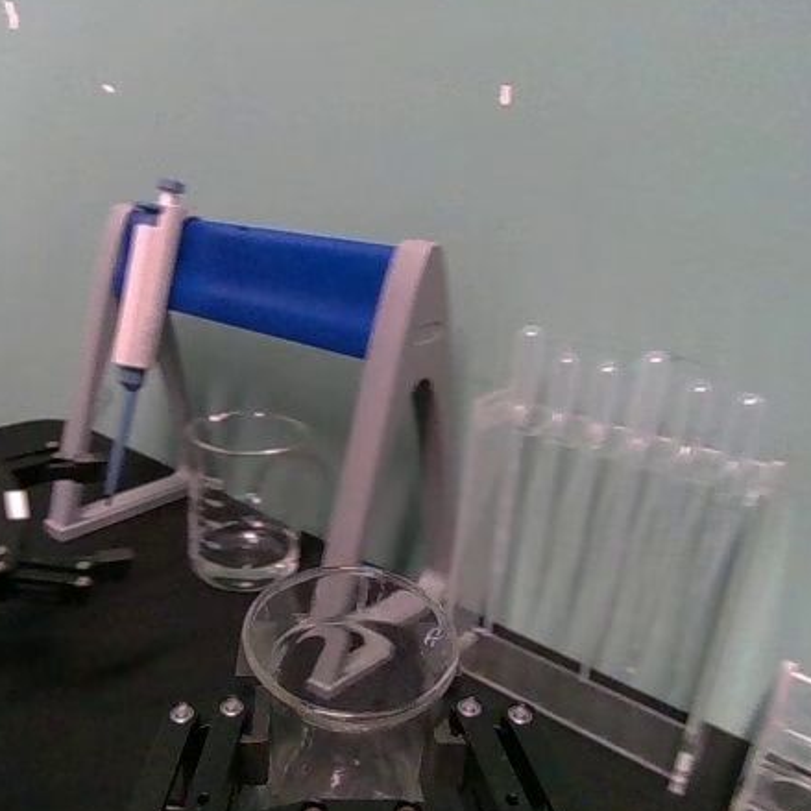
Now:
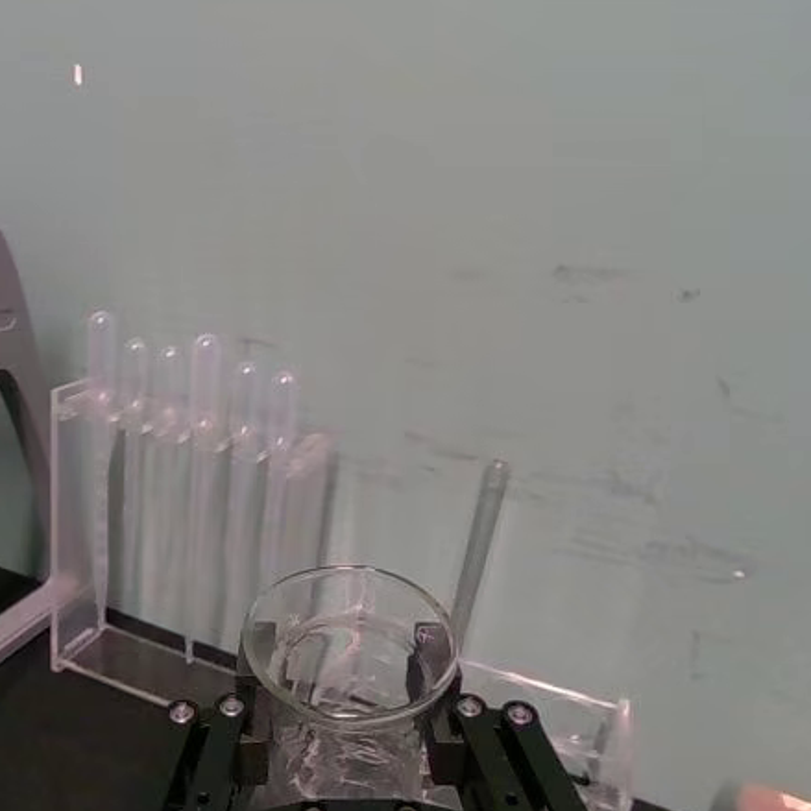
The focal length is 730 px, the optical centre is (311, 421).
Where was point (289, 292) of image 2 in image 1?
[733, 308]
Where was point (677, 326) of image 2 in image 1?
out of view
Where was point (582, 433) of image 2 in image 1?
out of view
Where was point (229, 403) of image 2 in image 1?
[669, 422]
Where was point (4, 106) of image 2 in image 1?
[422, 128]
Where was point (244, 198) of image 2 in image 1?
[689, 209]
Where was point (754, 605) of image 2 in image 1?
out of view
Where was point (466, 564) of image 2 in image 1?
out of view
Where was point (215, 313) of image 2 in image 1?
[637, 327]
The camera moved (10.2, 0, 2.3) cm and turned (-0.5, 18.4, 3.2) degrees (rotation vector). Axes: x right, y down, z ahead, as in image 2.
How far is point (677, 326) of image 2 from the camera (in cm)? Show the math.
Same point in image 1: out of view, so can't triangulate
Depth by eye ≈ 33.9 cm
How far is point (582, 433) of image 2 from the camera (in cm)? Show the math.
Same point in image 1: out of view, so can't triangulate
Depth by eye ≈ 37.0 cm
